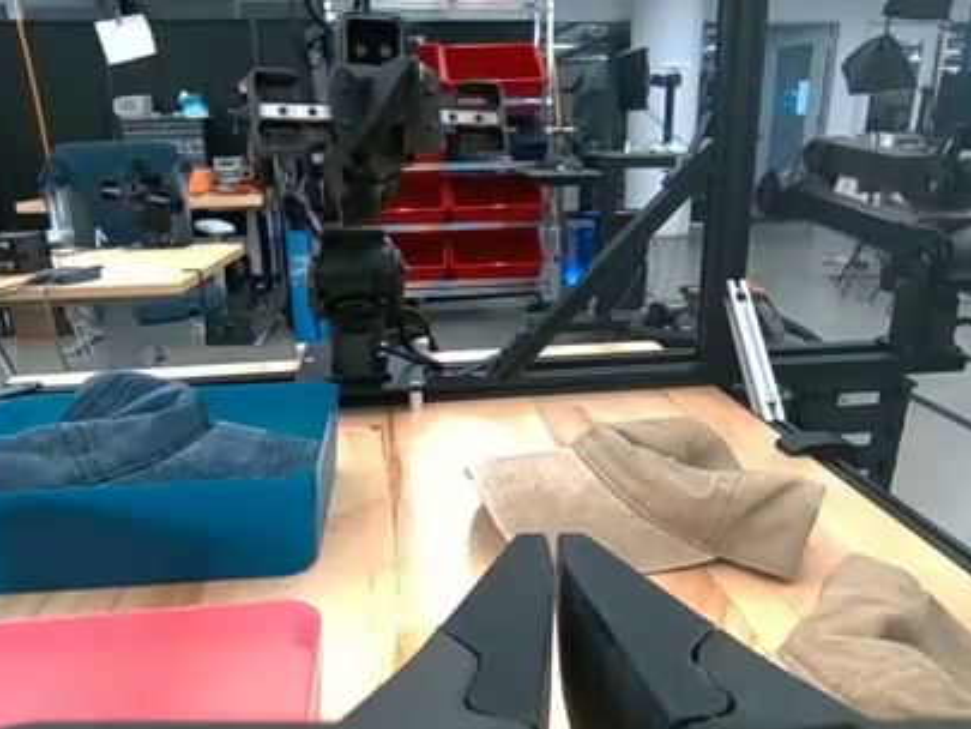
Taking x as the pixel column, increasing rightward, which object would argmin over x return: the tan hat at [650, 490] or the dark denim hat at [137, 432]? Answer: the dark denim hat
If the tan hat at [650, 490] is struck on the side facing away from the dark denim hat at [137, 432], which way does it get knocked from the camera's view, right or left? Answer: left
